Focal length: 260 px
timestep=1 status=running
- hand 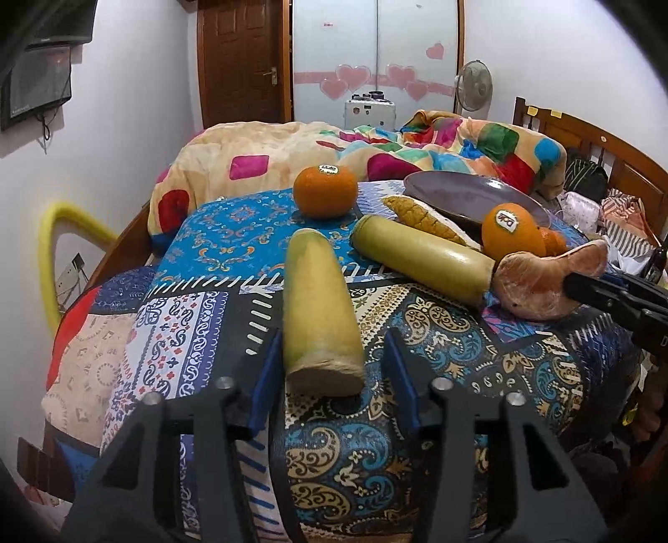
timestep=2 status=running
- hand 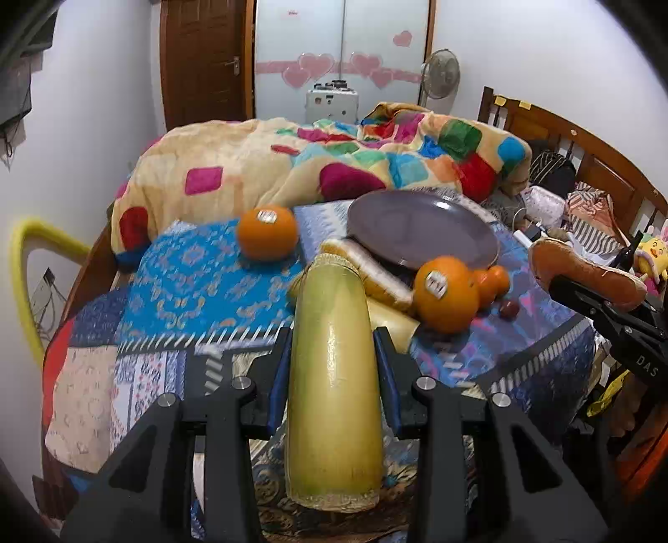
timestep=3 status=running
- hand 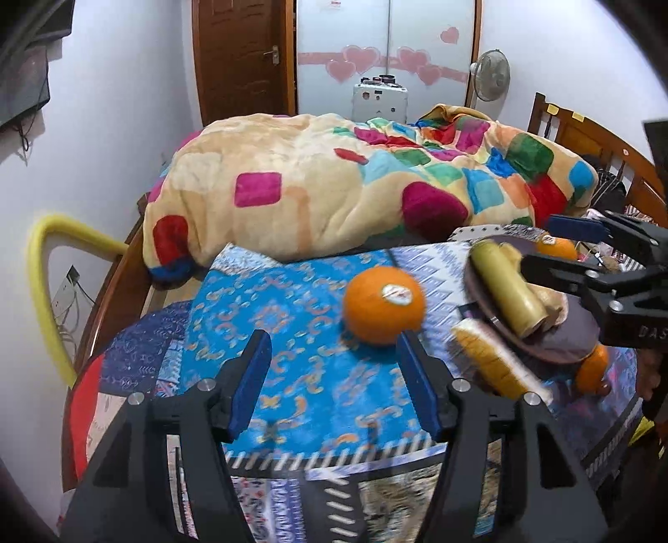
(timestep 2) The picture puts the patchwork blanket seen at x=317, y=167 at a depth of 20 inches.
